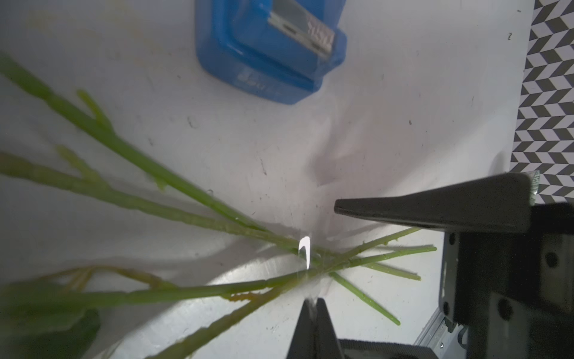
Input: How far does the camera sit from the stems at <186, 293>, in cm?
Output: 10.0
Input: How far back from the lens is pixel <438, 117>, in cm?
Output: 22.5
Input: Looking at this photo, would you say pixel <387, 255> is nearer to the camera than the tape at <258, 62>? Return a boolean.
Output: false
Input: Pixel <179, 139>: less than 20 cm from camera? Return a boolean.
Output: true
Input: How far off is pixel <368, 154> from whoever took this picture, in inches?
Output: 6.5
